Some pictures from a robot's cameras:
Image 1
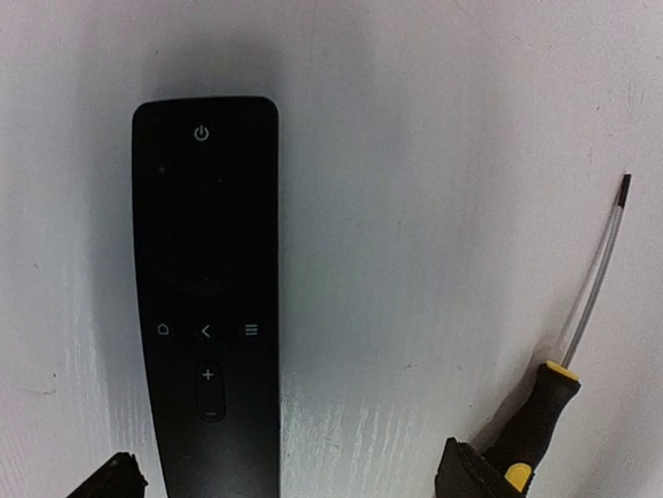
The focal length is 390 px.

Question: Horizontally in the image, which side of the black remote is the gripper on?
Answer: right

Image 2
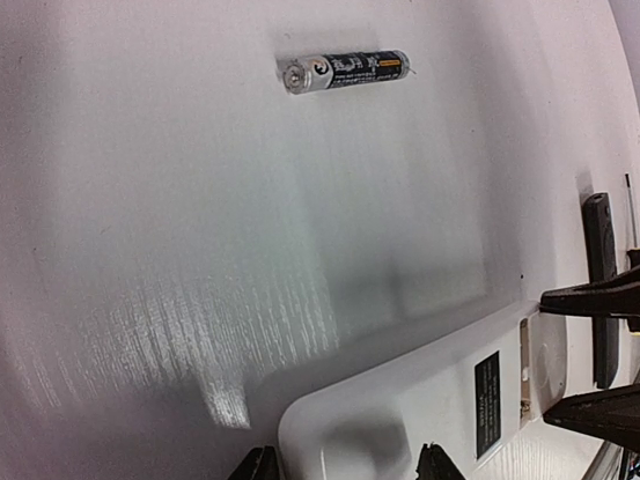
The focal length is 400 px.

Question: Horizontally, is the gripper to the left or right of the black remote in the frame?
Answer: left

